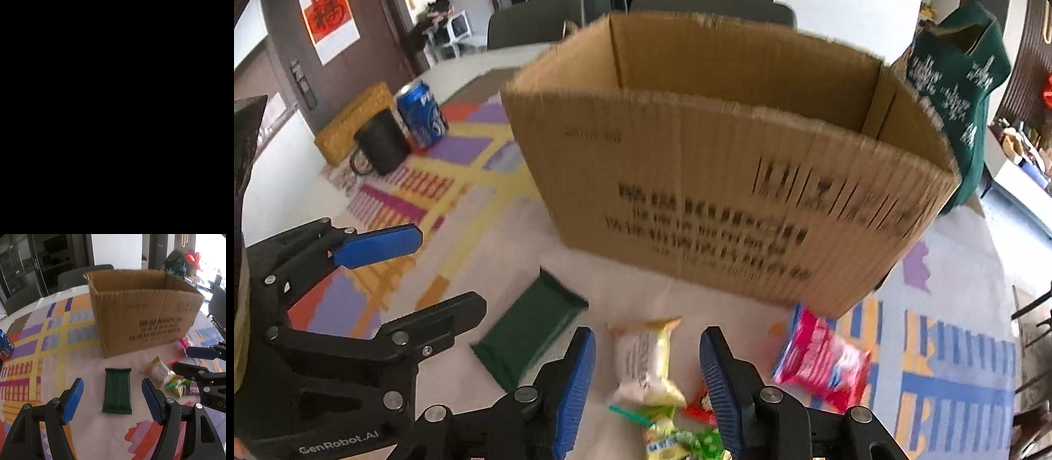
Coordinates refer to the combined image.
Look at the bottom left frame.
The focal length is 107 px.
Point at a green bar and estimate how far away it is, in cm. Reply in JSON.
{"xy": [117, 391], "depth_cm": 18.6}
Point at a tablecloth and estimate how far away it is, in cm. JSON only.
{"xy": [52, 341], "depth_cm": 27.7}
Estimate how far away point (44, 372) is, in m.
0.221
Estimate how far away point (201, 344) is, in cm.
24.9
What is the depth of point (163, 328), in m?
0.195
